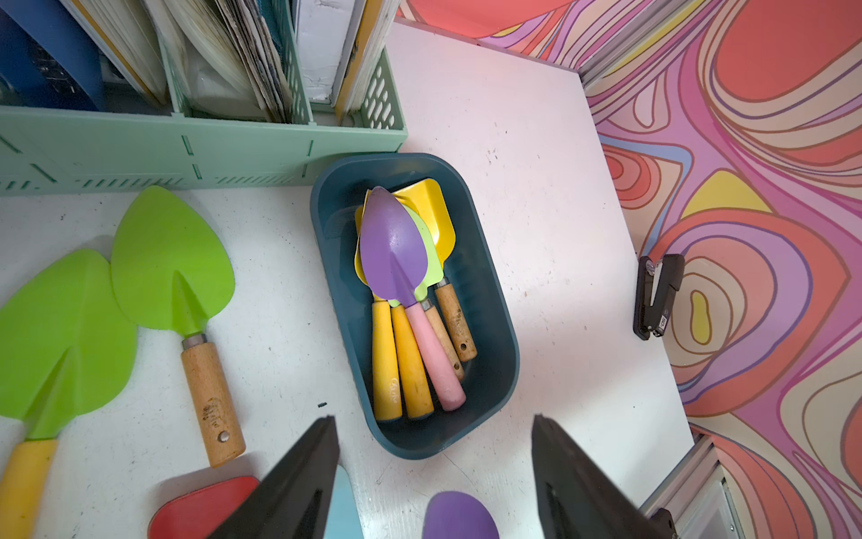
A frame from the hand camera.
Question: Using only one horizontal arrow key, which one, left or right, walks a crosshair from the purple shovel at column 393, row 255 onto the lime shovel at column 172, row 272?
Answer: Left.

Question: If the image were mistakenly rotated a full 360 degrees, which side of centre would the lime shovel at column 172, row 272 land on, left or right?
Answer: Left.

